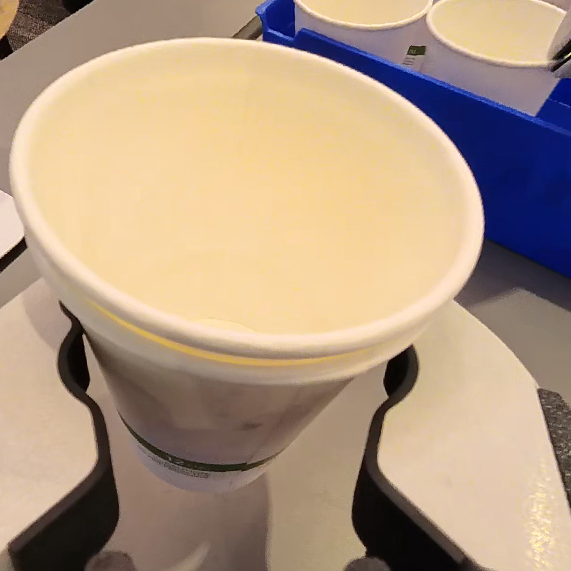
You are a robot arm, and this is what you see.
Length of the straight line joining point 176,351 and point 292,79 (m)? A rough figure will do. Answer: 0.08
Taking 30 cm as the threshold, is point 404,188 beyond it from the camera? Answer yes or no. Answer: no
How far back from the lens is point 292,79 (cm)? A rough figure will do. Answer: 13
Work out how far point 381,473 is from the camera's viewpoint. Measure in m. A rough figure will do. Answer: 0.07
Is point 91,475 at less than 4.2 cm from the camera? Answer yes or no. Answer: no
